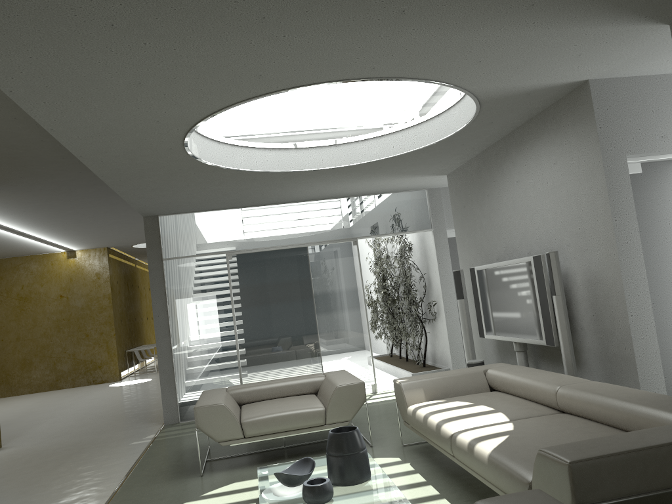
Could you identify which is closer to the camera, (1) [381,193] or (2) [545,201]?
(2) [545,201]

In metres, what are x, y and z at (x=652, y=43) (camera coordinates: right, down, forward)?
(2.06, -1.36, 3.79)

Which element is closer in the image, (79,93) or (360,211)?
(79,93)

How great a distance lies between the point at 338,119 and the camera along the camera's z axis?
5.43 meters

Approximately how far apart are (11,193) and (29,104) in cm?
515

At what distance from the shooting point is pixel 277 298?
7.76m

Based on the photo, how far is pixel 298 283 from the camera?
7.82 meters

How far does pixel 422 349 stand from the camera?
9385 mm

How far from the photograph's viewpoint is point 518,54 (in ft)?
12.1

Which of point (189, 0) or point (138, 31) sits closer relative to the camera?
point (189, 0)

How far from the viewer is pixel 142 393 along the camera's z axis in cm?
1110

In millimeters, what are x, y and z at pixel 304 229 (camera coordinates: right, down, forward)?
(-434, -309, 7943)

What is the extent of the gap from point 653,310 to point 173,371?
219 inches

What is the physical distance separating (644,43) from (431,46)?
150 cm

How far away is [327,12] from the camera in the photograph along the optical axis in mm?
2826

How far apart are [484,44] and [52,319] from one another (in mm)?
13406

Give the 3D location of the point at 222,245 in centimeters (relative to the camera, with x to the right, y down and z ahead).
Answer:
(-151, -9, 776)

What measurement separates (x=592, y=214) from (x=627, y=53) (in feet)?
3.91

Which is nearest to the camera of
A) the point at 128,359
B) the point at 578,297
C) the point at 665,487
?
the point at 665,487

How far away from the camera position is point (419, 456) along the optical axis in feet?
15.1

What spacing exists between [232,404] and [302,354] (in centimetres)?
253

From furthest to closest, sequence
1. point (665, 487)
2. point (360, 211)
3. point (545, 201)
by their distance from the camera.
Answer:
point (360, 211)
point (545, 201)
point (665, 487)

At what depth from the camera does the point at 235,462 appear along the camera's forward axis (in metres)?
5.13
